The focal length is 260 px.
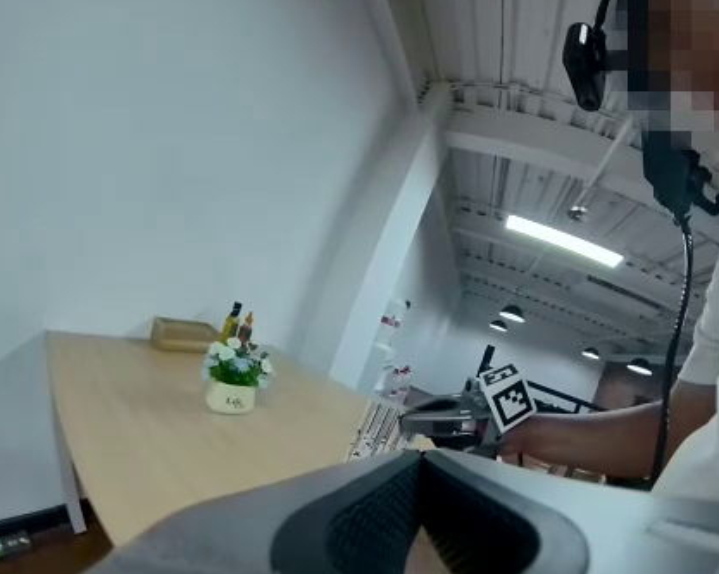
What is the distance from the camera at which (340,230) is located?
5.516 feet

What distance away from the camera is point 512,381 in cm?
30.5

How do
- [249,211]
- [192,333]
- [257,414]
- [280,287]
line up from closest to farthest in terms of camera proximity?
[257,414] < [192,333] < [249,211] < [280,287]

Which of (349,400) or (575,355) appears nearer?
(349,400)

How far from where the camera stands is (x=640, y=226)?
5.711 ft

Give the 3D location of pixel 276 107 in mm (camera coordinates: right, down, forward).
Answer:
(-369, -753, 1013)

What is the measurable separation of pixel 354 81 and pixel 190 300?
1.351 m

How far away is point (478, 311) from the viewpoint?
13.439ft

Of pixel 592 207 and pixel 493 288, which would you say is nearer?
pixel 592 207

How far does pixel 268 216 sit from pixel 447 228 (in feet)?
9.360

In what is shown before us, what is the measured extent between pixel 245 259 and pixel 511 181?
2.684 m

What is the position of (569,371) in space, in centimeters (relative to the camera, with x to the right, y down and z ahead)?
(355.0, 140.6, 340.0)

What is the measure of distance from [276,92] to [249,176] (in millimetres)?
371

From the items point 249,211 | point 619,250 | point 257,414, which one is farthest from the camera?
point 619,250

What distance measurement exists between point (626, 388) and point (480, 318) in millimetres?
3326

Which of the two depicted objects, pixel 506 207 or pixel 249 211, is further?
pixel 506 207

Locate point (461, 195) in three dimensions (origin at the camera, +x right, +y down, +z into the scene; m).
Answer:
(1.287, -1.227, 3.176)

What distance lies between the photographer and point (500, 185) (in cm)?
259.8

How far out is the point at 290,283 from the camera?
57.25 inches

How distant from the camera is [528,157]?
1616 millimetres

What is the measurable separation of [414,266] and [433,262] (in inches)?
26.84

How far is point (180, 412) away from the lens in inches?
20.46

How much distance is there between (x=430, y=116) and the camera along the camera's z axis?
1.659 metres
